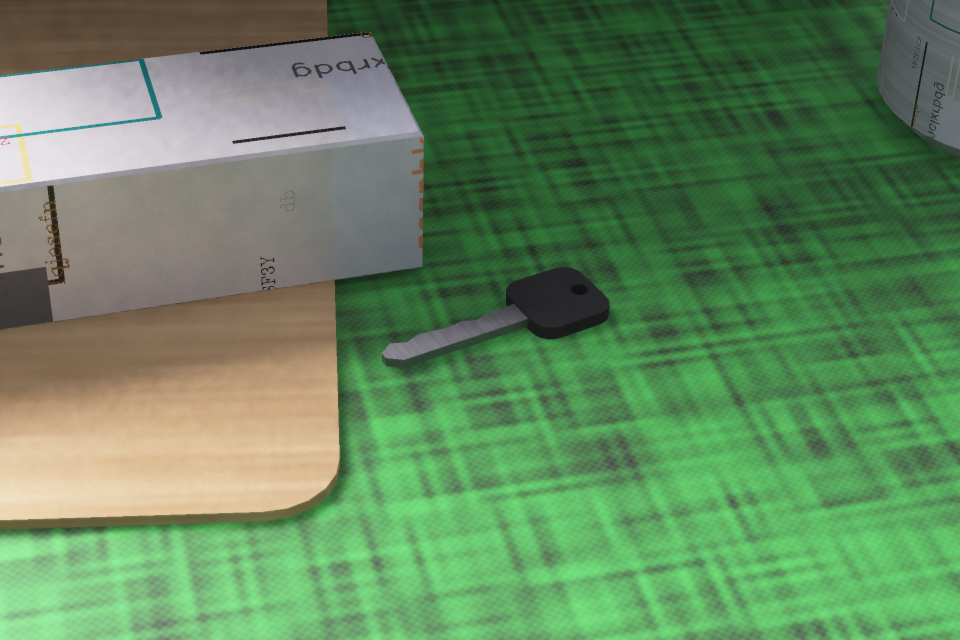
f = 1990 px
range the key at 528,306 to pixel 446,597	0.088 meters
the key at 528,306 depth estimate	0.434 meters
pixel 446,597 z distance from camera	0.366 meters
